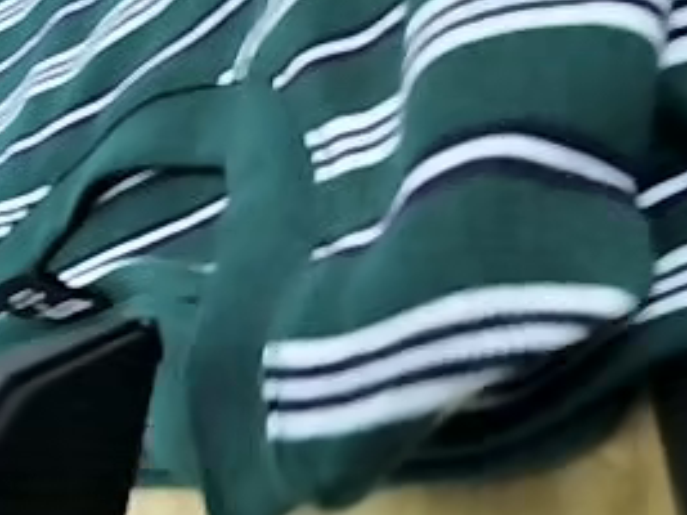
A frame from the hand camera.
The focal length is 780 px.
Prompt: distance camera the surface at (x=250, y=42)
Use millimetres. A rough figure will do.
Response: 135 millimetres

Prompt: How far away from the viewer does the surface at (x=32, y=490) sit in millimetres? A rough figure will do.
Response: 68 millimetres

Prompt: Along the viewing direction, how far away is the surface at (x=217, y=29) in millimetres? A rough figure will do.
Response: 148 millimetres

Prompt: I want to know how far the surface at (x=634, y=50) is from the camera. Use millimetres. A rough figure will do.
Response: 83 millimetres

